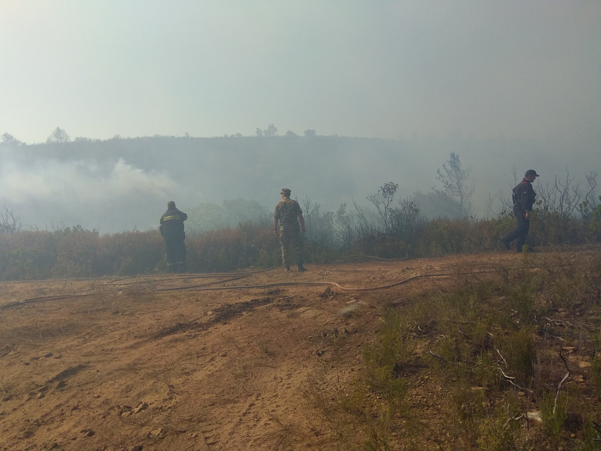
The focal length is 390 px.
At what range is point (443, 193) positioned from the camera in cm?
3050

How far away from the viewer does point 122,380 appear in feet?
11.8

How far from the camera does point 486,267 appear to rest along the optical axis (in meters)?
7.00

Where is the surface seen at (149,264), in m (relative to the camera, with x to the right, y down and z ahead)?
(-4.65, 1.19, 11.92)

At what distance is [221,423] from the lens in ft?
8.97

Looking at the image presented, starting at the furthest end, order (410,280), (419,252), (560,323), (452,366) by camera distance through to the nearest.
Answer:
1. (419,252)
2. (410,280)
3. (560,323)
4. (452,366)

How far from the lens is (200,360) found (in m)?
3.93

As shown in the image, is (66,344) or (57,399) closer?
(57,399)

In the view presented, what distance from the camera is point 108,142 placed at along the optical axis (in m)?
47.1

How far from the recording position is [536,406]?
8.02 ft

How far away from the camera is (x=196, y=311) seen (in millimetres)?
6137

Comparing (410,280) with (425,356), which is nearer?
(425,356)

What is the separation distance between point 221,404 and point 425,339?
1.95 meters

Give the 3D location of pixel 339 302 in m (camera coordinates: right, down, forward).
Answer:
(0.58, 1.14, 5.73)

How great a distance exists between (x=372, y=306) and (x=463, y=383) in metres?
2.43

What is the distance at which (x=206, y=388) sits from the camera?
10.7ft

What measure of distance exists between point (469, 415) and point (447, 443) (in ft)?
1.05

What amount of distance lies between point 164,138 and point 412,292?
5117 cm

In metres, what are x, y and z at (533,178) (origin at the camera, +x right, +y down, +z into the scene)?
(5.46, -1.10, 9.05)

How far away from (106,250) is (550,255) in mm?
11858

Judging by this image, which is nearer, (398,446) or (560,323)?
(398,446)

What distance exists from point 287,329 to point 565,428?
3.01 metres

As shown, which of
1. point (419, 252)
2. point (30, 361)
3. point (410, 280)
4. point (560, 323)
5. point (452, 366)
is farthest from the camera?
point (419, 252)
